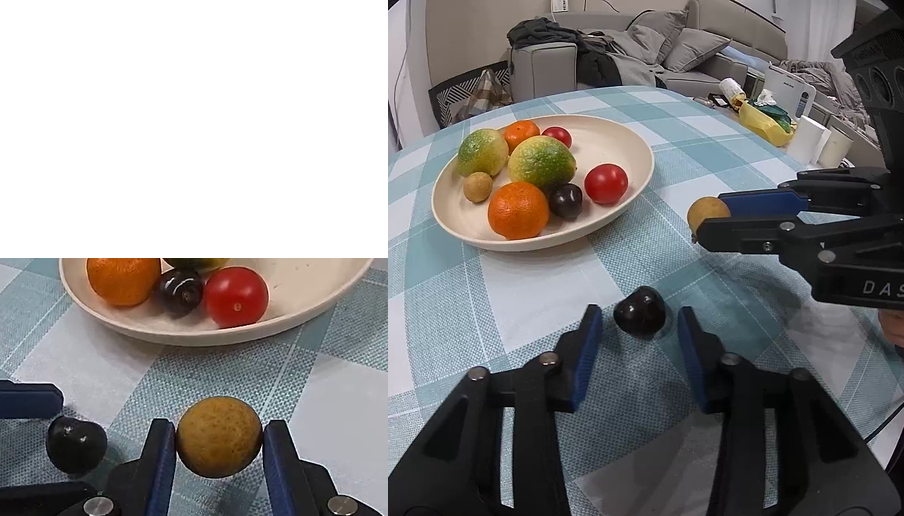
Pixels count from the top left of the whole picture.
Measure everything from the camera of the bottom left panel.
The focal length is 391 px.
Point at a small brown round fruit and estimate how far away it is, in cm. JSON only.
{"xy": [219, 437], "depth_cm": 11.5}
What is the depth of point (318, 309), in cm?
16.9
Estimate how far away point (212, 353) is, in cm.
19.3
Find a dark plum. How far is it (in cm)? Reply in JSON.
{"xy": [74, 446], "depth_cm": 14.5}
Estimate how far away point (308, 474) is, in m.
0.09
